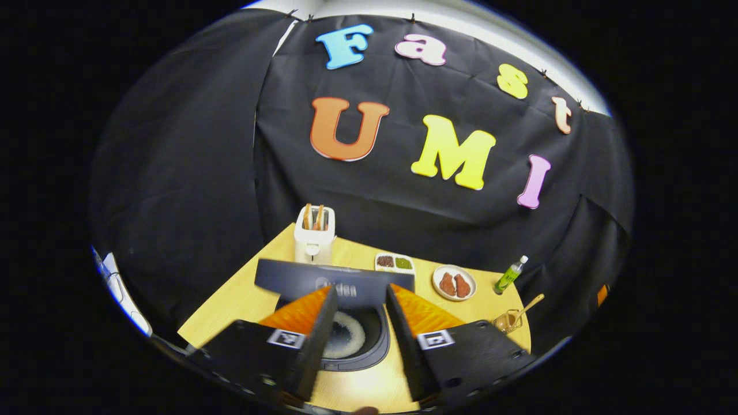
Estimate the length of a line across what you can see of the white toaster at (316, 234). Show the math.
Physical size ≈ 12.2 cm
Edges: (293, 232), (335, 236)
Apparent size = √((335 − 293)² + (236 − 232)²) = 42 px
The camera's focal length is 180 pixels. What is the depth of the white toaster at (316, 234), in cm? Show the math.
Depth = focal length × physical size ÷ apparent size = 180 × 12.2 ÷ 42 = 52.3 cm
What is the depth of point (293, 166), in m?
0.73
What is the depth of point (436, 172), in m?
0.69
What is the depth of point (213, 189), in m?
0.56
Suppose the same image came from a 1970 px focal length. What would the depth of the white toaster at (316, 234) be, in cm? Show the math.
Depth = focal length × physical size ÷ apparent size = 1970 × 12.2 ÷ 42 = 572.2 cm
